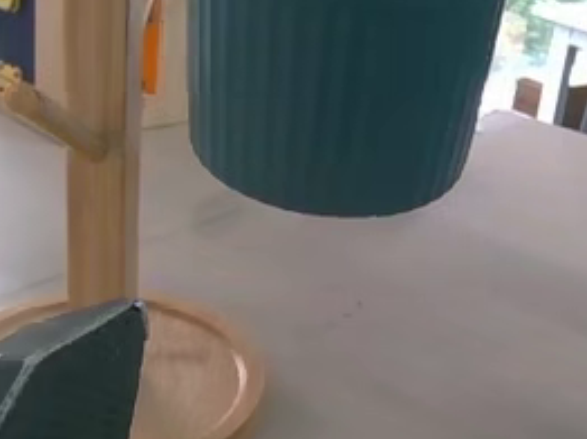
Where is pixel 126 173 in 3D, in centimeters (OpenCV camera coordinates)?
(-5.4, -1.5, 30.2)

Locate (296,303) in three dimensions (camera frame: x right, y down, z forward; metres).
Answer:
(0.003, 0.043, 0.446)

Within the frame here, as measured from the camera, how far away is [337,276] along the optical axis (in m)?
0.478

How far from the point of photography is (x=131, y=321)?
96 millimetres

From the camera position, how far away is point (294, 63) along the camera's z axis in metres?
0.213

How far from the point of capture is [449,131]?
0.228m

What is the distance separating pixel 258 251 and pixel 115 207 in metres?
0.193

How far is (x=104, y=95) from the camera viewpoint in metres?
0.284

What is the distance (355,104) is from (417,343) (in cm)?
23.2

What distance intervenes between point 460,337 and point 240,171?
227 mm

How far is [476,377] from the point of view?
0.401 meters

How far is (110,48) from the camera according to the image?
278 millimetres

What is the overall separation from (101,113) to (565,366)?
257mm

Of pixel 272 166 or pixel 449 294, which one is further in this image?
pixel 449 294

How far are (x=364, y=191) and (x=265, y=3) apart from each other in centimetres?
5.3

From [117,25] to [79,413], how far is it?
0.691 feet

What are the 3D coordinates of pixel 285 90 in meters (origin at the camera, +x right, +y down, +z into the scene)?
(-0.001, -0.031, 0.218)

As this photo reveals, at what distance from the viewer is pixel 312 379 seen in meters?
0.386

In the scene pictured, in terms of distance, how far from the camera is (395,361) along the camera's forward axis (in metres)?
0.406
